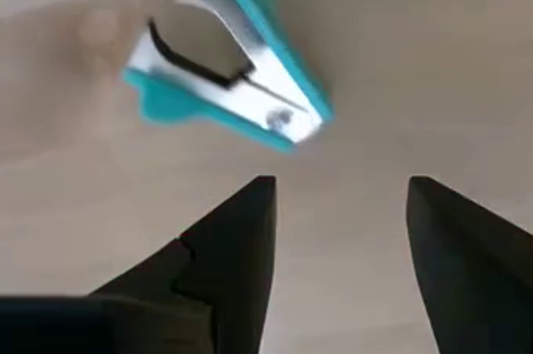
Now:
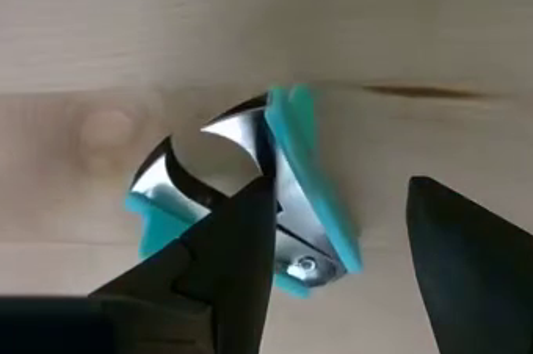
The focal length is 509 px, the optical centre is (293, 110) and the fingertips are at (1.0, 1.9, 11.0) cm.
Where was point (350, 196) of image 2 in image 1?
[313, 52]
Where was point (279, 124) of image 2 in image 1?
out of view
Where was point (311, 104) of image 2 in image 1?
out of view
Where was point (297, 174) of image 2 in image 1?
[265, 37]
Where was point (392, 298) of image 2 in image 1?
[367, 142]
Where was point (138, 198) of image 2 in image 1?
[134, 73]
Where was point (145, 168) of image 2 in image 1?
[134, 47]
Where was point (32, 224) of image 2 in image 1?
[53, 133]
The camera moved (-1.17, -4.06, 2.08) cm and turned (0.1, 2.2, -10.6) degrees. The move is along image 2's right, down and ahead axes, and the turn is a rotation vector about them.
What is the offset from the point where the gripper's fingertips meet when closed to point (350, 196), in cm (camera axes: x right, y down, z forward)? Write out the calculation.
In image 1: (313, 52)
Lens distortion: small
With the camera's turn undone = (313, 52) rotated by (-0.1, -2.2, 10.6) degrees = (304, 56)
Parallax in y = 56 - 196 = -140 px
Pixels from centre = 56 - 110 = -54 px
Depth = (focal length × move down - pixels from centre × move ahead) / parallax = (509 × (-4.06) - (-54) × 2.08) / (-140) = (-2066.54 - (-112.32)) / (-140) = -1954.22 / (-140) = 14.0 cm
Right of the camera = (x - centre x) × depth / focal length = (350 - 293) × 14.0 / 509 = 1.6 cm
Down from the camera = (y - centre y) × depth / focal length = (196 - 110) × 14.0 / 509 = 2.4 cm
Offset = (right, down, depth) - fingertips = (1.6, 2.4, 14.0) - (1.0, 1.9, 11.0) = (0.6, 0.5, 3.0) cm
Between the fingers? no
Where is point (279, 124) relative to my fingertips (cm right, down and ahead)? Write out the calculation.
In image 1: out of view, so can't triangulate
Estimated depth ≈ 11.8 cm
Right of the camera = (x - centre x) × depth / focal length = (279 - 293) × 11.8 / 509 = -0.3 cm
Down from the camera = (y - centre y) × depth / focal length = (124 - 110) × 11.8 / 509 = 0.3 cm
Offset = (right, down, depth) - fingertips = (-0.3, 0.3, 11.8) - (1.0, 1.9, 11.0) = (-1.3, -1.6, 0.8) cm
Between the fingers? maybe
